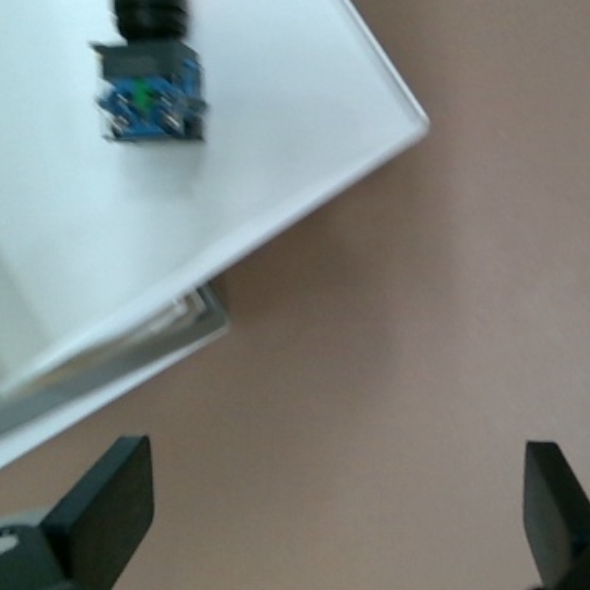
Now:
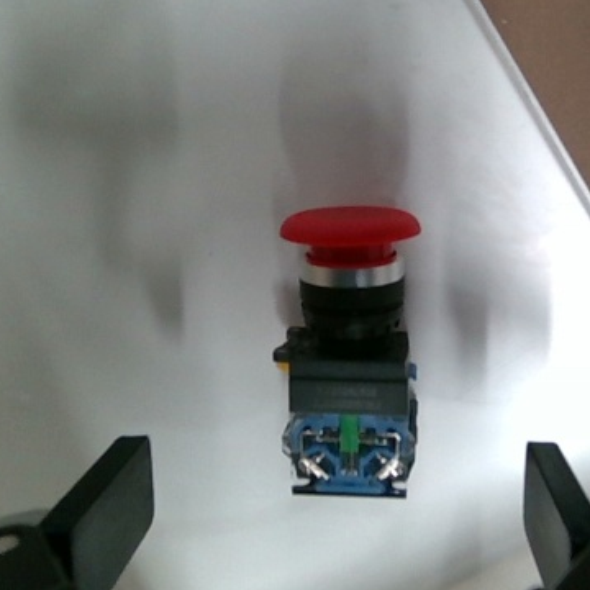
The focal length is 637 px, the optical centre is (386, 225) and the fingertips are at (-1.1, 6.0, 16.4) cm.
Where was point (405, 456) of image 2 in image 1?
[181, 110]
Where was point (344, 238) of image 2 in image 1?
out of view
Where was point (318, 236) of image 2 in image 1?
out of view
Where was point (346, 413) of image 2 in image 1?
[137, 78]
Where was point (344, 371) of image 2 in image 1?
[133, 46]
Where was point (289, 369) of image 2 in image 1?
[100, 50]
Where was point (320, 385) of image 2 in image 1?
[116, 56]
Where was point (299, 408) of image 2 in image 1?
[106, 77]
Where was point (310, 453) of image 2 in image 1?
[116, 111]
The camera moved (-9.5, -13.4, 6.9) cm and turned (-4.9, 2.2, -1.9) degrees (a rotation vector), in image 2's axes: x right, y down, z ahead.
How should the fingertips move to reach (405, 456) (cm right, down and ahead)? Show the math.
Same point in image 1: (181, 110)
Lens distortion: small
Without the rotation = (181, 110) rotated by (4.9, -2.2, 1.9) degrees = (154, 43)
Parallax in y = 43 - 456 = -413 px
Pixels from centre = 43 - 225 = -182 px
Depth = (focal length · move down - pixels from centre · move ahead) / parallax = (637 · (-13.4) - (-182) · 6.9) / (-413) = (-8535.8 - (-1255.8)) / (-413) = -7280 / (-413) = 17.6 cm
Right of the camera = (x - centre x) · depth / focal length = (405 - 386) · 17.6 / 637 = 0.5 cm
Down from the camera = (y - centre y) · depth / focal length = (456 - 225) · 17.6 / 637 = 6.4 cm
Offset = (right, down, depth) - fingertips = (0.5, 6.4, 17.6) - (-1.1, 6.0, 16.4) = (1.6, 0.4, 1.2) cm
Between the fingers? maybe
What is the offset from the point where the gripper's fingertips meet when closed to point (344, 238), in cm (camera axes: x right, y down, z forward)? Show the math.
Same point in image 1: out of view, so can't triangulate
Estimated depth ≈ 16.7 cm
Right of the camera = (x - centre x) · depth / focal length = (344 - 386) · 16.7 / 637 = -1.1 cm
Down from the camera = (y - centre y) · depth / focal length = (238 - 225) · 16.7 / 637 = 0.3 cm
Offset = (right, down, depth) - fingertips = (-1.1, 0.3, 16.7) - (-1.1, 6.0, 16.4) = (0.0, -5.7, 0.3) cm
Between the fingers? no
